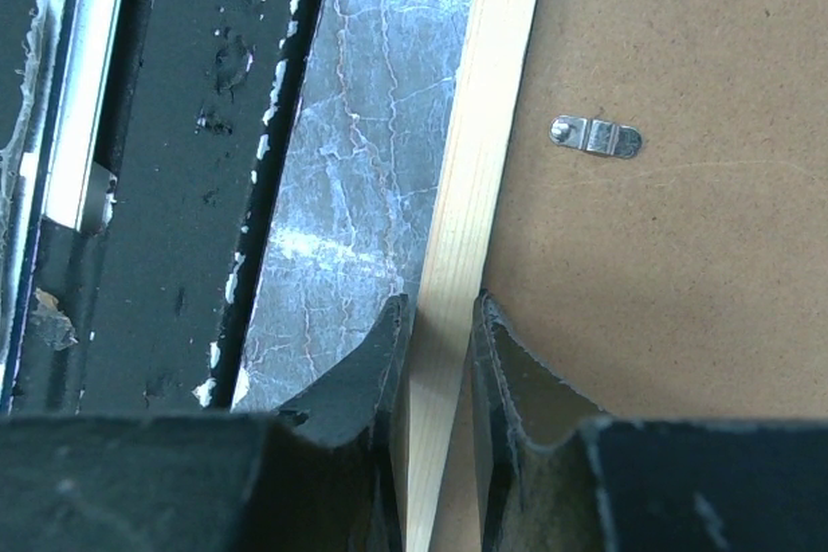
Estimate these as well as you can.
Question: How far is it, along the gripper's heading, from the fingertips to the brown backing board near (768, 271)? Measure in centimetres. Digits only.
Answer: 0.6

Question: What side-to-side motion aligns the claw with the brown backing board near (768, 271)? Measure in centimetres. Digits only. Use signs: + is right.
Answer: 8.3

